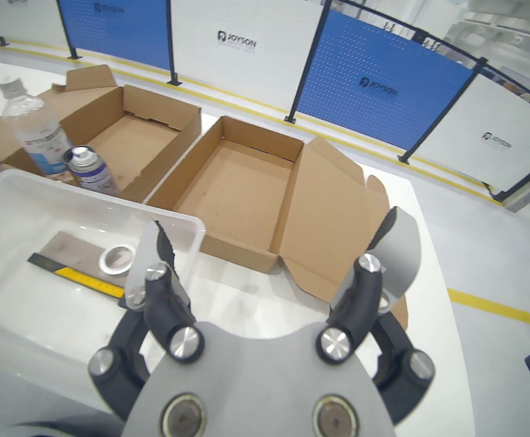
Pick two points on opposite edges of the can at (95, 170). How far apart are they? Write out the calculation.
True size: about 4.9 cm
Endpoints: (78, 182), (105, 164)
Size in the image = sqrt((105 - 78)^2 + (182 - 164)^2) = 32 px
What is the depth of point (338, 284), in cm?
31.3
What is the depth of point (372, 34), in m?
1.617
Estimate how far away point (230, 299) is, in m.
0.301
